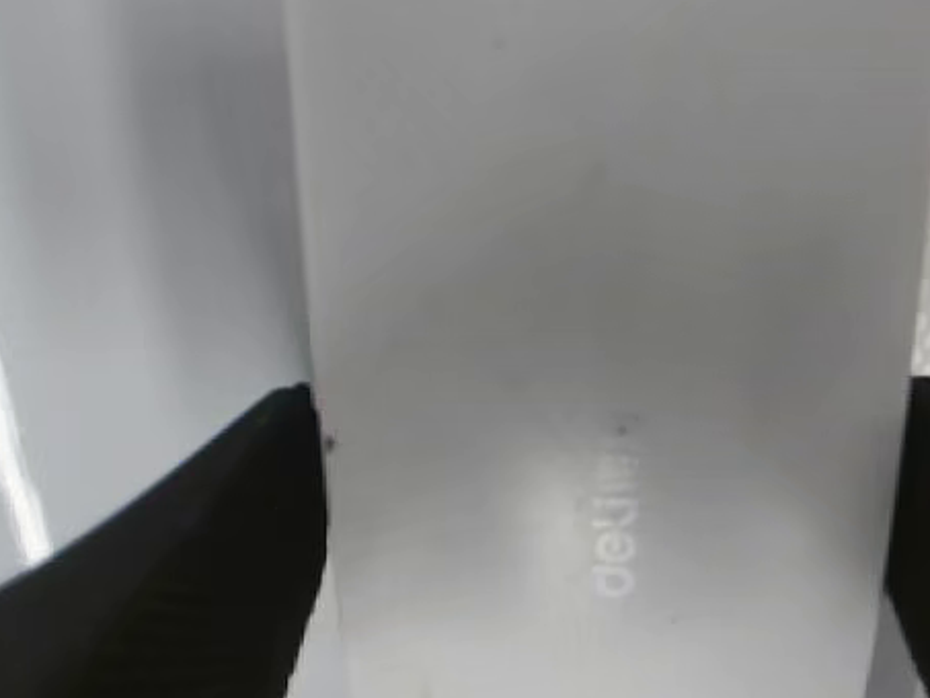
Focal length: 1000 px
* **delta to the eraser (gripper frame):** right: 1 mm; up: 29 mm; back: 7 mm
